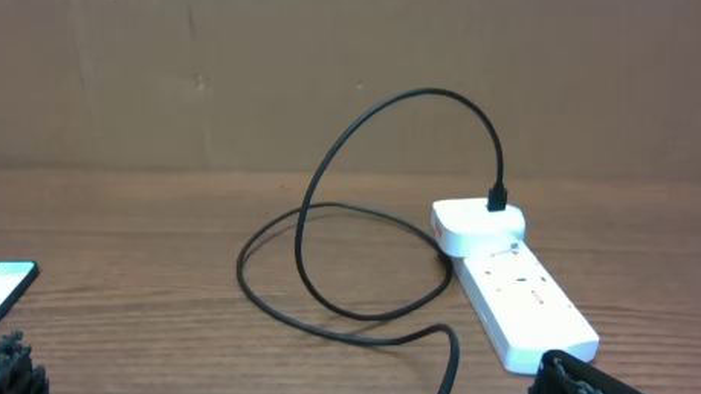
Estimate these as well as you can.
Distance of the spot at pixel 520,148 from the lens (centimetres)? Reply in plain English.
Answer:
Maybe 61.1 cm.
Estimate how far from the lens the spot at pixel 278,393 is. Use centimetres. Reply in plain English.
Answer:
Around 31.5 cm.
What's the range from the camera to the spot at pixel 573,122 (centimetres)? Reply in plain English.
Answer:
Roughly 59.7 cm.
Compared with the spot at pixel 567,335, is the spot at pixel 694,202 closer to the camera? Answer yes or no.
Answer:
no
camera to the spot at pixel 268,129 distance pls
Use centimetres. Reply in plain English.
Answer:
Somewhere near 60.1 cm.
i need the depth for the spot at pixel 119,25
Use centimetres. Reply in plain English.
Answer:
The depth is 54.7 cm.
